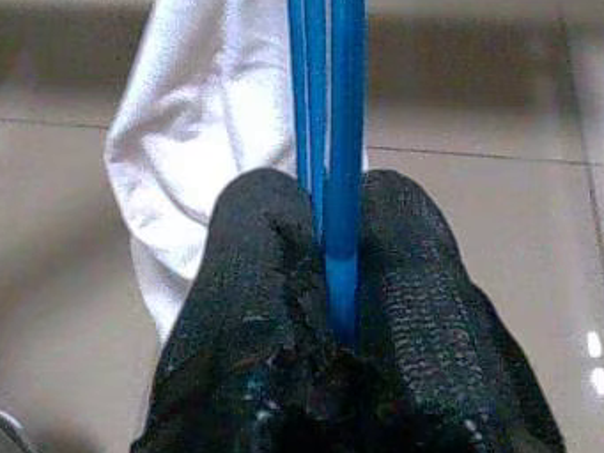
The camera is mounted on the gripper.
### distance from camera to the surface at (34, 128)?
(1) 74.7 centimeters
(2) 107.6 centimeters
(2)

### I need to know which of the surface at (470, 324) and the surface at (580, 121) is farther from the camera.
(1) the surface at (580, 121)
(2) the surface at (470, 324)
(1)

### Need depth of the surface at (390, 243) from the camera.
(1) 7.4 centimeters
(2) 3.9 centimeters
(1)

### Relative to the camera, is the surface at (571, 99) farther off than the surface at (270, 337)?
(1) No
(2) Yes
(2)

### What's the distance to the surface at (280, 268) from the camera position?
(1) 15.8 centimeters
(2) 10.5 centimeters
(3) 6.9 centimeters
(3)

